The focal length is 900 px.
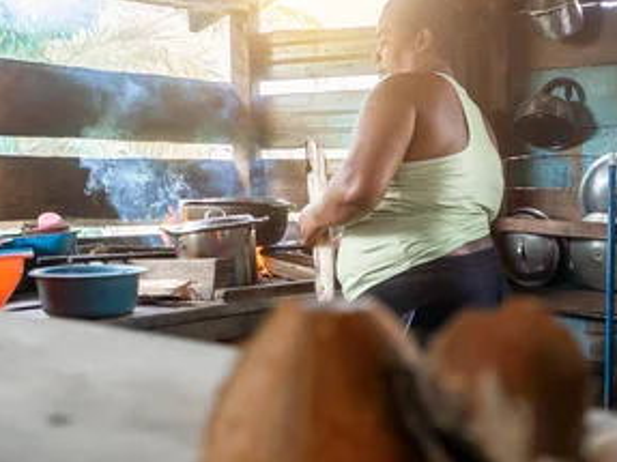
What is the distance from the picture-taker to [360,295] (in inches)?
109

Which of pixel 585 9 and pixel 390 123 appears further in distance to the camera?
pixel 585 9

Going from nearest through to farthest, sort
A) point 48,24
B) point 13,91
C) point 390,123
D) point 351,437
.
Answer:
point 351,437, point 390,123, point 13,91, point 48,24

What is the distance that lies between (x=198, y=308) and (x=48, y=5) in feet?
23.0

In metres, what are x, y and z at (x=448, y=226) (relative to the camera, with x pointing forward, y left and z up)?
(2.67, -0.42, 0.01)

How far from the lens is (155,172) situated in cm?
532

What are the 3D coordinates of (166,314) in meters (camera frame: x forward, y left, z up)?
(3.02, 0.46, -0.28)

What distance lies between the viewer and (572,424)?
1.86ft

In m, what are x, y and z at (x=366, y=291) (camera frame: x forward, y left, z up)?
(2.73, -0.18, -0.18)

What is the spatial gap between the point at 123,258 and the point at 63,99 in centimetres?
141

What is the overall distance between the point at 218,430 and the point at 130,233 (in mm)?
4728

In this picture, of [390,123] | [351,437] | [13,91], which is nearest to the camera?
[351,437]

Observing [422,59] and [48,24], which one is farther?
[48,24]

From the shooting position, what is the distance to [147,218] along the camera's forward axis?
5.33 meters

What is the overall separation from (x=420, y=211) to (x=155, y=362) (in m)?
1.65

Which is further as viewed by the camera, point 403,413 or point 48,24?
point 48,24

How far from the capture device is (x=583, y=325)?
480cm

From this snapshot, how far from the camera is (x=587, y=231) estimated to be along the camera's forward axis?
181 inches

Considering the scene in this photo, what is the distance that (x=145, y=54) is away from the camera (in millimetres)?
11066

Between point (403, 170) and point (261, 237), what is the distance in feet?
4.45

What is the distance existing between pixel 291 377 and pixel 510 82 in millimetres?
4818

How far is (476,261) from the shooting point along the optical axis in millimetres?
2722

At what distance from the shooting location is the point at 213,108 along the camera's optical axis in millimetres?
5660
